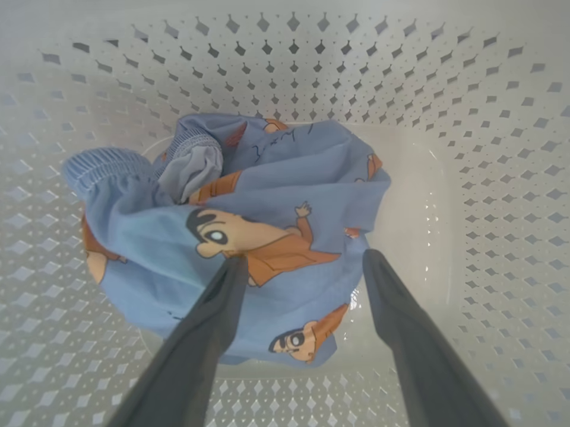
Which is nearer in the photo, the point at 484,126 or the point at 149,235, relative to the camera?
the point at 149,235

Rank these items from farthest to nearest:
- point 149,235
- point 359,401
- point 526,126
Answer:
point 359,401
point 526,126
point 149,235

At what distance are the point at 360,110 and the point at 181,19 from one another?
4.80 inches

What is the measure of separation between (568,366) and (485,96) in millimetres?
147

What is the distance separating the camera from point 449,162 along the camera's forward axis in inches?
8.09

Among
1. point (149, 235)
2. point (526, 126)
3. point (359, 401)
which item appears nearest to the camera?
point (149, 235)

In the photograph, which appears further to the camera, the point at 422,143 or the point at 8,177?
the point at 422,143

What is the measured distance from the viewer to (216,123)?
19.8 centimetres

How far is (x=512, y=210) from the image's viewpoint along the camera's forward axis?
0.538 ft

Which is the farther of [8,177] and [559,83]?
[8,177]

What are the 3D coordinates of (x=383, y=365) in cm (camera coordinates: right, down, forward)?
(7.2, 11.2, 21.1)

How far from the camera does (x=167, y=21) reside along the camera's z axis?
0.386 ft

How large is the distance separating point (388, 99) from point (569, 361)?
0.174m

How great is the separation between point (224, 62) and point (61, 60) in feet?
0.225

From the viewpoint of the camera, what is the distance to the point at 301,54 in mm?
142

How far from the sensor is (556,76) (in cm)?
11.3

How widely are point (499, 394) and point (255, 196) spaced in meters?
0.188

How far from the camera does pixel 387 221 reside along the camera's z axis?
0.724 ft

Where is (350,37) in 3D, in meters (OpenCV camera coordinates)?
(0.029, -0.081, 0.128)

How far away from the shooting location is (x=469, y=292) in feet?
0.665

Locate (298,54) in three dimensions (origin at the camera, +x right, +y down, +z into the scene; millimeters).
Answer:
(7, -79, 141)

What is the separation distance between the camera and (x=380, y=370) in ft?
0.679

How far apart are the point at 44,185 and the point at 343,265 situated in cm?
16.4
